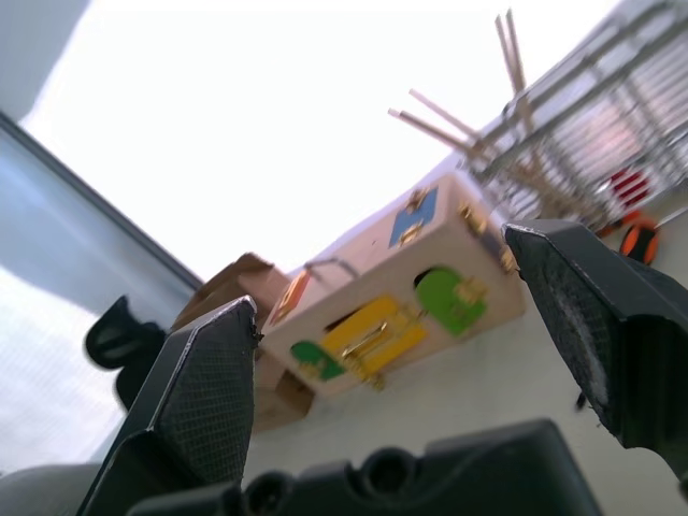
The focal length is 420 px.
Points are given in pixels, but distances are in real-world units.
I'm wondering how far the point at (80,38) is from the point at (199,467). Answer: 1.120 m
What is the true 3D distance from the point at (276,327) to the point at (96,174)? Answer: 0.852 m
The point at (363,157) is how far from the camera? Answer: 0.835 m
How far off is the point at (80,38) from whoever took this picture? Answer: 0.902 m
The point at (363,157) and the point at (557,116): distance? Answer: 0.473 m
